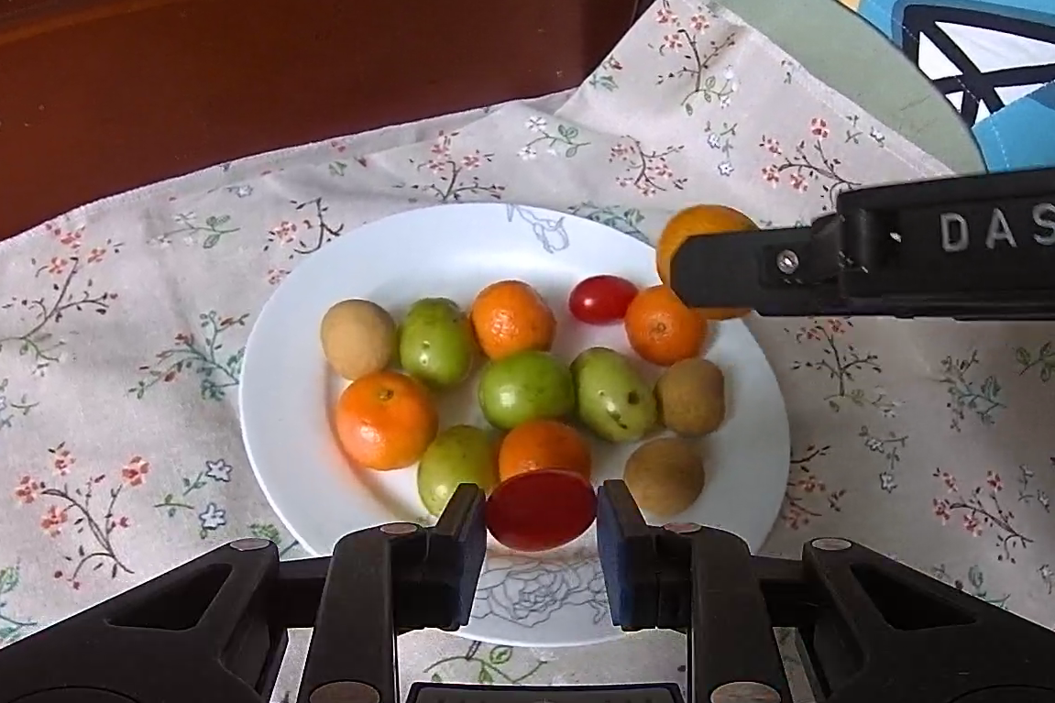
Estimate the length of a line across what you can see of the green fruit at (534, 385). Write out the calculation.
True size: about 3.2 cm
Endpoints: (478, 398), (570, 378)
Size in pixels = sqrt((570 - 478)^2 + (398 - 378)^2) = 94 px
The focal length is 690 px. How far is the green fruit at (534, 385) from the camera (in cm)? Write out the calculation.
Distance = focal length * true size / size in pixels = 690 * 3.2 / 94 = 23.5 cm
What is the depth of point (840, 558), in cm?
9.0
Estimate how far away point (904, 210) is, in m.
0.097
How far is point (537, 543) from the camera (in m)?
0.142
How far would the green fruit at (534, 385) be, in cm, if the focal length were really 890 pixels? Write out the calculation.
Distance = focal length * true size / size in pixels = 890 * 3.2 / 94 = 30.3 cm
